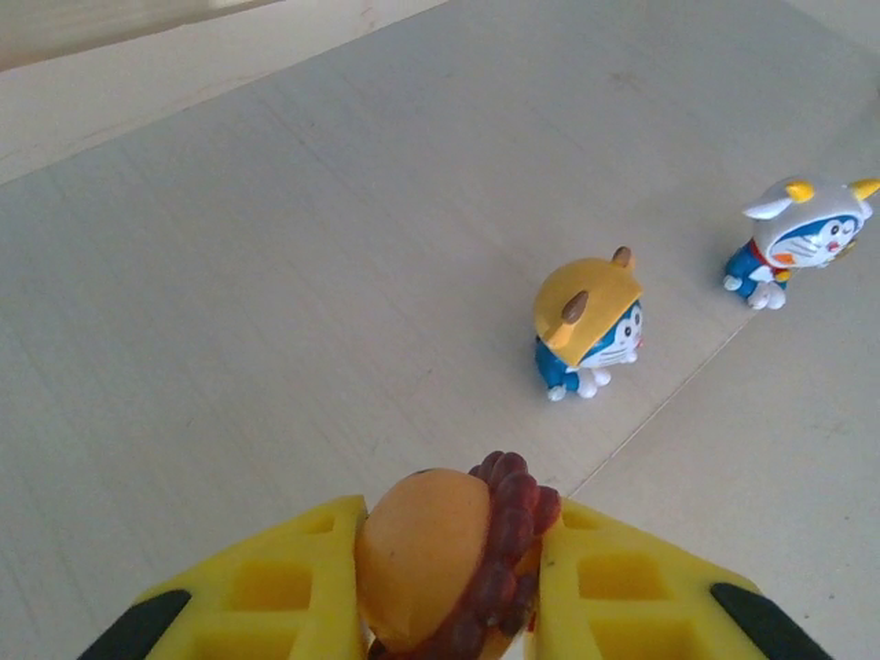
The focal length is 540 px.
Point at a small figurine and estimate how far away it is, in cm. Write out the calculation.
Position in the image: (807, 223)
Edge pixels: (767, 191), (827, 265)
Size in pixels = √((827 - 767)² + (265 - 191)²) = 95 px
Physical size ≈ 2.9 cm
Depth = focal length · physical size / size in pixels = 540 · 2.9 / 95 = 16.5 cm
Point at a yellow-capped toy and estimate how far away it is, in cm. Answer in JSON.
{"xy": [462, 563], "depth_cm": 6.6}
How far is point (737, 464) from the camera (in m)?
0.227
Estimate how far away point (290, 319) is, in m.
0.167
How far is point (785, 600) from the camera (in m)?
0.202
